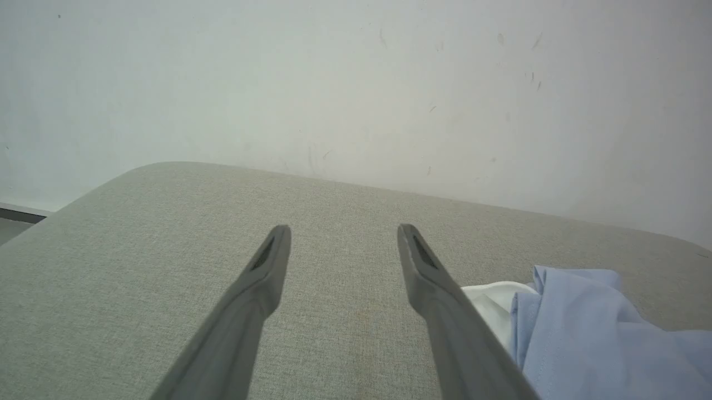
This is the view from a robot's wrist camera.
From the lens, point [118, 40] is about 54.3cm away.
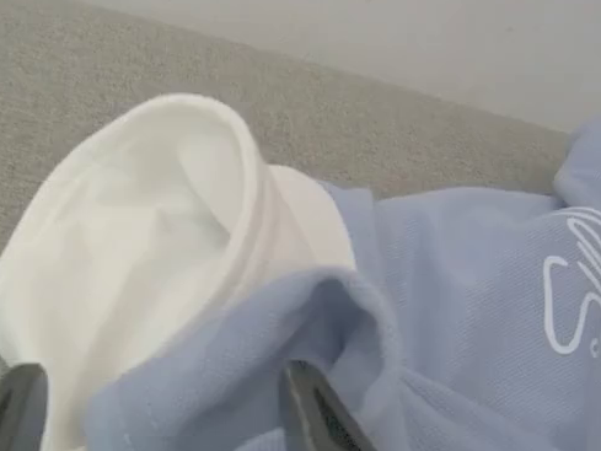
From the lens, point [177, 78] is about 28.1cm away.
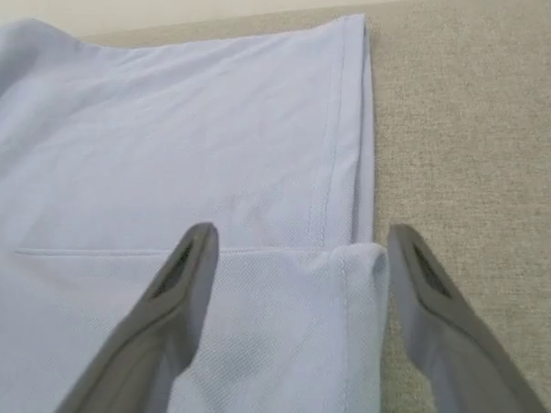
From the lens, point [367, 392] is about 14.1cm away.
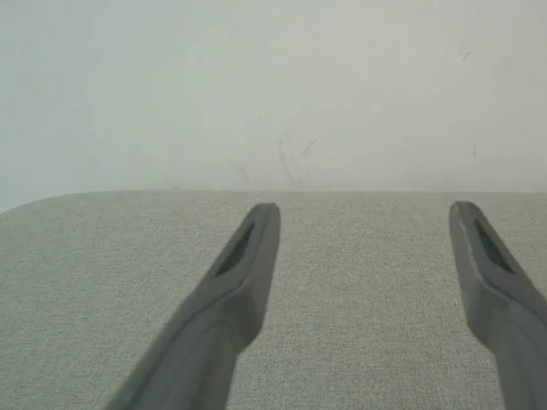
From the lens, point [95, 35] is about 59.5cm away.
